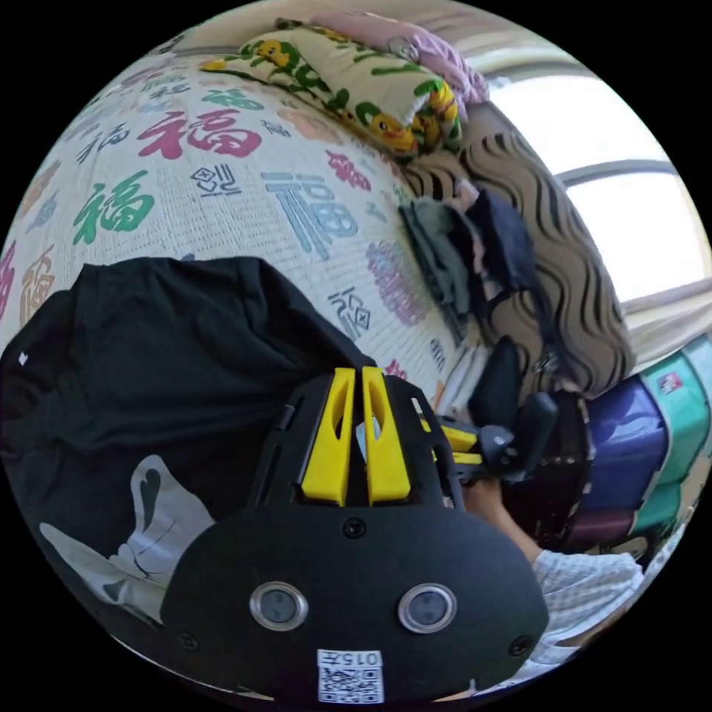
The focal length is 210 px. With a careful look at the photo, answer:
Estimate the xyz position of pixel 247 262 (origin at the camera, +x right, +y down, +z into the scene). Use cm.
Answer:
(-11.9, -10.3, 20.0)

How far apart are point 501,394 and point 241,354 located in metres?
0.492

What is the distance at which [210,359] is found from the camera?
176mm

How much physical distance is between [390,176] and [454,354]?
655 millimetres

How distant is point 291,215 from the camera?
273 millimetres

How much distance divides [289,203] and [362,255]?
0.158 meters

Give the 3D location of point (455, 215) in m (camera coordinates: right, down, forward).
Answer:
(0.274, -0.394, 0.474)

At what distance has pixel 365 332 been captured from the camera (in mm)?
325

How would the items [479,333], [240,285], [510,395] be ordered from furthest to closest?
[479,333], [510,395], [240,285]

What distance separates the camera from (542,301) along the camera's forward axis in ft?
2.090

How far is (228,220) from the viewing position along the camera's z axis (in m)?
0.206

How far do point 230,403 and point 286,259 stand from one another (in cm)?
19.1

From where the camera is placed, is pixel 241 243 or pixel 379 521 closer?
pixel 379 521

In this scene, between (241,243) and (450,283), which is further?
(450,283)

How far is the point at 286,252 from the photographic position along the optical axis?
25.7 cm

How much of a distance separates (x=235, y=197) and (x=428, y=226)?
0.472 meters

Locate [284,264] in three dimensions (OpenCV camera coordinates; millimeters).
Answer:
(-93, -120, 251)

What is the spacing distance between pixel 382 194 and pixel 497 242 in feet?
1.123

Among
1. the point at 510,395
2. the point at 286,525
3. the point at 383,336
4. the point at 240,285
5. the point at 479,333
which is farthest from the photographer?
the point at 479,333

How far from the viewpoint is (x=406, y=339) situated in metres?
0.398

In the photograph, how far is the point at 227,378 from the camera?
0.598 ft

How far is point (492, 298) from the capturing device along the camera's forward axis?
1.657 ft

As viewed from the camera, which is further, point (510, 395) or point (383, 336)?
point (510, 395)
